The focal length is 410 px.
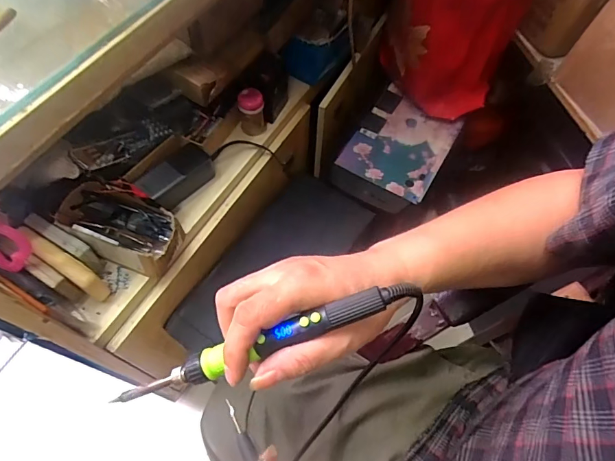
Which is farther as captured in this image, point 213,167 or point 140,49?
point 213,167

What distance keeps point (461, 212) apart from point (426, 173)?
52.4 cm

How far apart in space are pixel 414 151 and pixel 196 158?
48.7 cm

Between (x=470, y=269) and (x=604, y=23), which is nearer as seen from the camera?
(x=470, y=269)

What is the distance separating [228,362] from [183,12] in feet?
1.097

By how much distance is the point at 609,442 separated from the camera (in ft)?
0.865

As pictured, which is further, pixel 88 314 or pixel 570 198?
pixel 88 314

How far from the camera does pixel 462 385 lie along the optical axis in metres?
0.451

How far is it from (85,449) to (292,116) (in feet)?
3.007

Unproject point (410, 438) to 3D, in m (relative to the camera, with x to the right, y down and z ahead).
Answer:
(0.107, 0.216, 0.423)

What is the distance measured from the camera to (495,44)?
846 mm

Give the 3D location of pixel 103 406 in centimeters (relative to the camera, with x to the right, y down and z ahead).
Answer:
(-50.6, 43.6, 100.8)

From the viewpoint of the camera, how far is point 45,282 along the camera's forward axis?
543 mm

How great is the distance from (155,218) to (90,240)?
0.302 ft

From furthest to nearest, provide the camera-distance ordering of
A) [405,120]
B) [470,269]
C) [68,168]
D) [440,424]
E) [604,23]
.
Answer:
1. [405,120]
2. [604,23]
3. [68,168]
4. [440,424]
5. [470,269]

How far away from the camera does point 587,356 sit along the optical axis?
0.987 feet

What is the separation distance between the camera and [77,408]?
1.007 metres

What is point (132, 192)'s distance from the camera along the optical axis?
580 millimetres

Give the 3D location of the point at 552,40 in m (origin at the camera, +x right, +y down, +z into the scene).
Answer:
(0.501, -0.389, 0.830)

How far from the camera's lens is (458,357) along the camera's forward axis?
490 millimetres

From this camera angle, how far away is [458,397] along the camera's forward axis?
1.430 ft

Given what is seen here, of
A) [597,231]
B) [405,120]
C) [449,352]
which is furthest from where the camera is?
[405,120]

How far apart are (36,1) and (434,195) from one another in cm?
111.6
